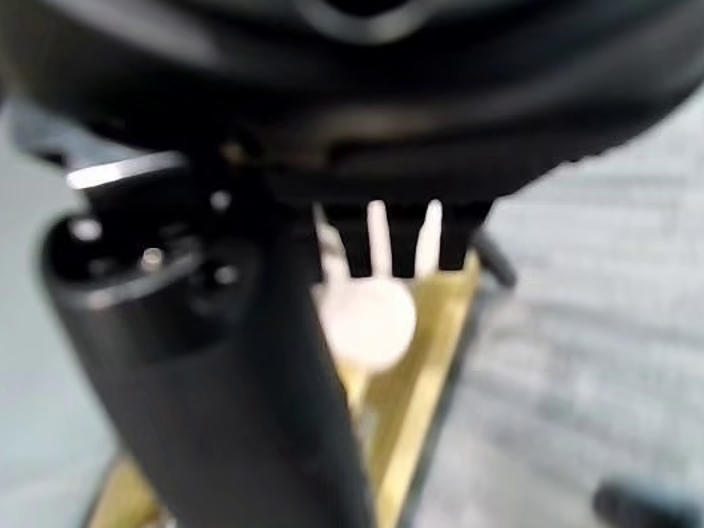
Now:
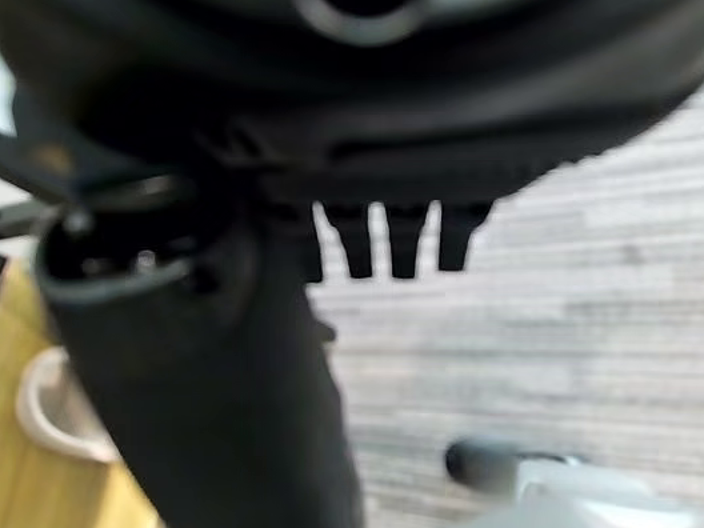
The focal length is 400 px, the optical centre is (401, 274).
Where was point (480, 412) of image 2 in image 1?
[689, 392]
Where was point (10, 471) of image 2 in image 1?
hidden
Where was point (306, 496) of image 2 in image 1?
on the gripper
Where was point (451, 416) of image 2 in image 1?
[648, 386]
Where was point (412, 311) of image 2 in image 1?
[620, 261]
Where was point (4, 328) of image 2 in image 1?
hidden
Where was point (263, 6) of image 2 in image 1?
on the gripper
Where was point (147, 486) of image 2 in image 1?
on the gripper
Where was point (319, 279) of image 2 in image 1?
on the gripper
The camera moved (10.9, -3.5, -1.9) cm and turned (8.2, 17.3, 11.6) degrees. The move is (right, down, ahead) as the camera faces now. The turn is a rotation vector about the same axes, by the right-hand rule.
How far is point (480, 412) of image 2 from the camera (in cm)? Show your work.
Same point in image 1: (689, 392)
Lens distortion: small
Corrected for the turn = (689, 392) rotated by (-8.2, -17.3, -11.6) degrees = (562, 390)
Parallax in x = 562 - 480 = 82 px
Pixels from centre = 562 - 401 = 161 px
Depth = (focal length * move right - pixels from centre * move ahead) / parallax = (400 * 10.9 - 161 * (-1.9)) / 82 = (4360 - (-305.9)) / 82 = 4665.9 / 82 = 56.9 cm
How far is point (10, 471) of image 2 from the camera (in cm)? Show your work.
Same point in image 1: hidden, so can't triangulate
Depth by eye ~ 45.9 cm
